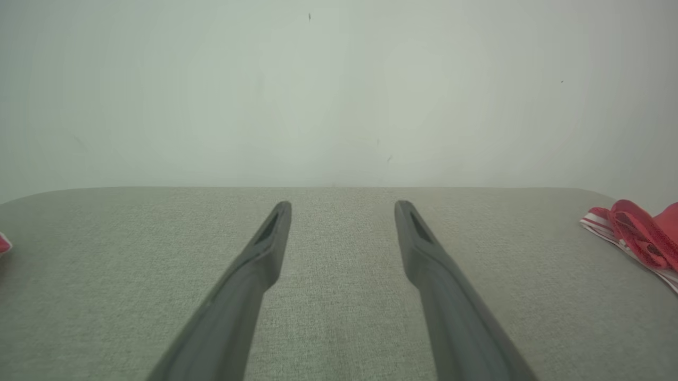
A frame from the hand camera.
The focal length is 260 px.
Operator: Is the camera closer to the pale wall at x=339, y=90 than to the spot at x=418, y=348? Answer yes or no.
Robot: no
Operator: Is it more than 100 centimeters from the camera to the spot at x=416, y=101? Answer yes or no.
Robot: no
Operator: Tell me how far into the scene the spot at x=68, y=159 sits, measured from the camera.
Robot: 45.7 centimeters
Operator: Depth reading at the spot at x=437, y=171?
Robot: 61.5 centimeters
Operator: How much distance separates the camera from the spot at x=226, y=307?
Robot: 6.3 centimeters
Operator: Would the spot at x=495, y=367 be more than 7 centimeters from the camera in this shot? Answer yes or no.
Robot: no
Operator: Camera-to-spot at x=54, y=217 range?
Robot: 28.0 centimeters
